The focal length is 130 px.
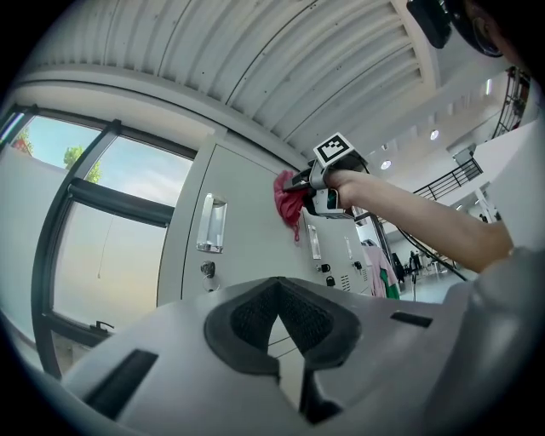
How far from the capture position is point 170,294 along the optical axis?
12.7 centimetres

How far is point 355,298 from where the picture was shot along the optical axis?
66mm

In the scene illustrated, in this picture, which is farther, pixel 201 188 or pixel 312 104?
pixel 312 104

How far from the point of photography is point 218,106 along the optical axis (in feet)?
2.836

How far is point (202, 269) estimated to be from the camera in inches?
6.56

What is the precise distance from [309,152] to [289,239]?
1.573 metres

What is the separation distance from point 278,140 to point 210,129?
74.2 centimetres

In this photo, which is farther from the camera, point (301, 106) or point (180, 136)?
point (301, 106)

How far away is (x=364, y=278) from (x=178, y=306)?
777mm

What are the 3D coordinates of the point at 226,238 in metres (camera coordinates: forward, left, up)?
(0.212, 0.082, -0.038)

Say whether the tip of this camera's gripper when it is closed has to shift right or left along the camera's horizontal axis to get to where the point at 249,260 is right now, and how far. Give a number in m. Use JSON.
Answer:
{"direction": "left", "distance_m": 0.053}

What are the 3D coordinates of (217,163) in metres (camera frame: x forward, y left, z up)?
(0.262, 0.125, 0.120)

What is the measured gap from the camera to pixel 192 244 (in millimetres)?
173

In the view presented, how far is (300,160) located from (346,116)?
734 millimetres

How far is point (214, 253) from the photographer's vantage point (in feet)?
0.620

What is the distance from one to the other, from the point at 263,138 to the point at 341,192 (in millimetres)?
1221

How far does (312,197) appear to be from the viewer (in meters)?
0.292

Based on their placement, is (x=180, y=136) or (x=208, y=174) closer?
(x=208, y=174)

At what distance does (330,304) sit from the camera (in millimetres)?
64

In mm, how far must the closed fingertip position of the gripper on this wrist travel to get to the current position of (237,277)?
120

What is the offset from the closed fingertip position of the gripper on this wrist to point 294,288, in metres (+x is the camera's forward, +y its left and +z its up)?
(-0.021, -0.007, 0.000)

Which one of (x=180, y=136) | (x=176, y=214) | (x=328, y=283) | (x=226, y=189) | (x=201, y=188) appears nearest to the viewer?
(x=176, y=214)

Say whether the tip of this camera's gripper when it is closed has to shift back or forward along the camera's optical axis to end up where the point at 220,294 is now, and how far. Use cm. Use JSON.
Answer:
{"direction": "back", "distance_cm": 3.3}

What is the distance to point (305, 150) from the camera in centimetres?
150.5

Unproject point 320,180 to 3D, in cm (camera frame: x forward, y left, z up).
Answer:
(22.3, -8.6, 6.7)

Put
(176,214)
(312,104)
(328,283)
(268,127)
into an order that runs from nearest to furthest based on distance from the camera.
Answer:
(176,214) → (328,283) → (312,104) → (268,127)

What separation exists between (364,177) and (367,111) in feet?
5.161
